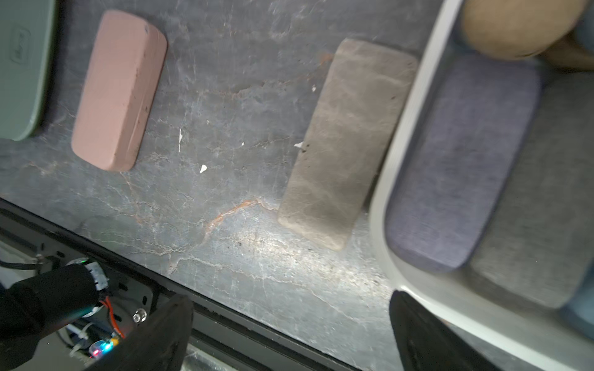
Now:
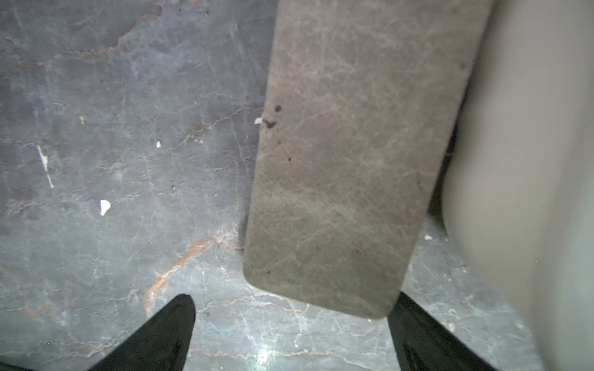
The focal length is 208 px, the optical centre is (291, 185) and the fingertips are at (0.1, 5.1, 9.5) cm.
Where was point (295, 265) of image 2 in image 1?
[302, 215]
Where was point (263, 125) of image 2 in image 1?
[300, 151]
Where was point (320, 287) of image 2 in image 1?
[312, 228]
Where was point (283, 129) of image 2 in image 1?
[308, 154]
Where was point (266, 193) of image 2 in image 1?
[296, 179]
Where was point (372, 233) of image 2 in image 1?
[339, 206]
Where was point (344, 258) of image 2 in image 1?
[325, 216]
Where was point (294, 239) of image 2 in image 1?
[304, 202]
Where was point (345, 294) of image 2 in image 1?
[322, 234]
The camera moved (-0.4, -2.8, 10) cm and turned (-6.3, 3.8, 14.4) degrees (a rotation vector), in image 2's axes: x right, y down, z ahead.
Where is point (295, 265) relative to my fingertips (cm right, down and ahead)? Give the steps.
In image 1: (302, 215)
Lens distortion: small
Without the rotation = (302, 215) rotated by (6.3, -3.8, -14.4) degrees = (292, 190)
Shift in y = 190 - 265 = -75 px
Pixels from centre = 190 - 185 = 5 px
Depth = (focal length * move down - pixels from centre * move ahead) / shift = (208 * (-2.8) - 5 * 10) / (-75) = (-582.4 - 50) / (-75) = -632.4 / (-75) = 8.4 cm
Right of the camera ≈ 0.2 cm
Down from the camera ≈ 3.0 cm
From the fingertips = (right, down, depth) - fingertips = (0.2, 3.0, 8.4) - (0.1, 5.1, 9.5) = (0.1, -2.1, -1.1) cm
Would the fingertips close on that exact spot? no
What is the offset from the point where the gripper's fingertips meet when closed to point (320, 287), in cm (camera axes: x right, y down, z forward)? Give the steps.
In image 1: (312, 228)
Lens distortion: small
Without the rotation = (312, 228) rotated by (6.3, -3.8, -14.4) degrees = (305, 200)
Shift in y = 200 - 287 = -87 px
Pixels from centre = 200 - 185 = 15 px
Depth = (focal length * move down - pixels from centre * move ahead) / shift = (208 * (-2.8) - 15 * 10) / (-87) = (-582.4 - 150) / (-87) = -732.4 / (-87) = 8.4 cm
Right of the camera ≈ 1.2 cm
Down from the camera ≈ 3.9 cm
From the fingertips = (right, down, depth) - fingertips = (1.2, 3.9, 8.4) - (0.1, 5.1, 9.5) = (1.1, -1.2, -1.1) cm
Would the fingertips close on that exact spot? maybe
